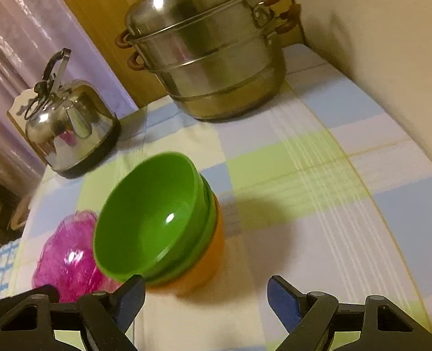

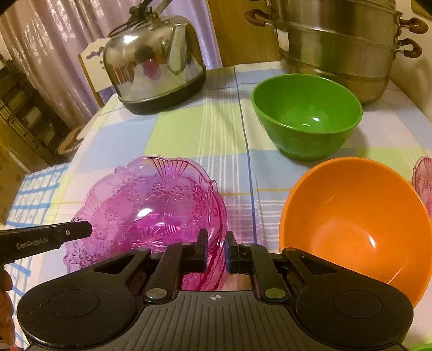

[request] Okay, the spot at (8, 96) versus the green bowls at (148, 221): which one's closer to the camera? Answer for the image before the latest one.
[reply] the green bowls at (148, 221)
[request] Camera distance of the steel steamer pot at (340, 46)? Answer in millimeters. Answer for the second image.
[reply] 214mm
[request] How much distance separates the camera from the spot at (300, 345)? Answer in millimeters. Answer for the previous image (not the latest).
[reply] 58mm
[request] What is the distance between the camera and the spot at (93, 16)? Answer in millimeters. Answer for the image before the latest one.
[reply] 552mm
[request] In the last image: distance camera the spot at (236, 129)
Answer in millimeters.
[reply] 326mm
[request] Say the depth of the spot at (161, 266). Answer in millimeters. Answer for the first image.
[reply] 232mm
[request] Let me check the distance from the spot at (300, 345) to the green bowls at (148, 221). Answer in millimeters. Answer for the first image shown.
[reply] 303mm
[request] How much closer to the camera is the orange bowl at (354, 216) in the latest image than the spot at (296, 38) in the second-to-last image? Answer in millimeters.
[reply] 491mm
